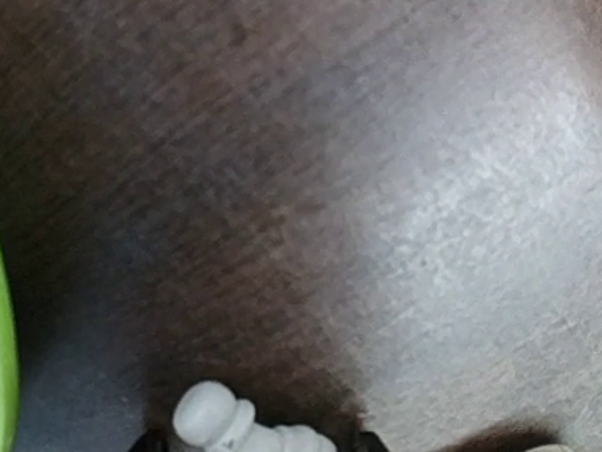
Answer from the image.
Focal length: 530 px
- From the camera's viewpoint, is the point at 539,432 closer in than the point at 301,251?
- no
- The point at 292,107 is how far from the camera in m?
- 0.070 metres
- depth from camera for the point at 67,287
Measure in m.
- 0.078 metres
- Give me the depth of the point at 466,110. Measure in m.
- 0.073 metres
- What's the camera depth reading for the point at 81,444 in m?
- 0.093 metres
